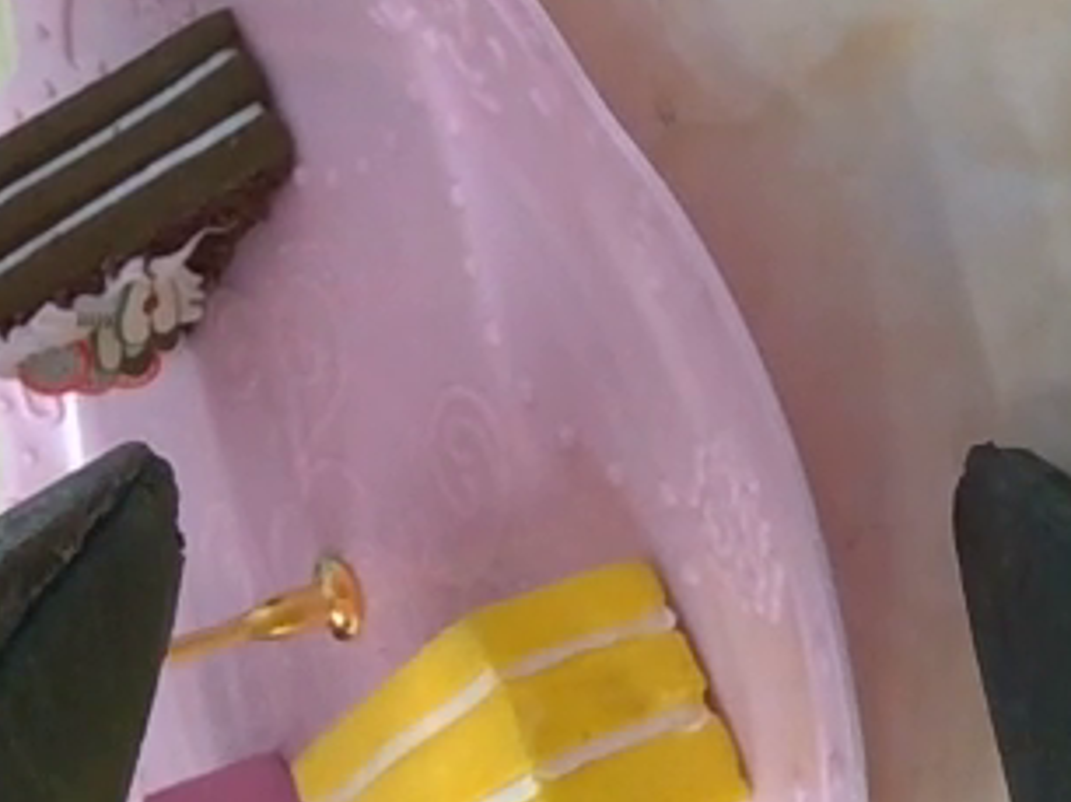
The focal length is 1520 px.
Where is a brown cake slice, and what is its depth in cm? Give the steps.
Position in the image: (68, 236)
Endpoints: (44, 112), (174, 336)
Size in the image = √((174 - 44)² + (336 - 112)²) = 259 px
Real size ≈ 4.3 cm
Depth = focal length × real size / size in the image = 1520 × 4.3 / 259 = 25.2 cm
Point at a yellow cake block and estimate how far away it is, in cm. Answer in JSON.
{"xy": [530, 761], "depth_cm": 17.1}
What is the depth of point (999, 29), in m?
0.14
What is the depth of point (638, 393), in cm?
19.3
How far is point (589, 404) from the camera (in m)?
0.20
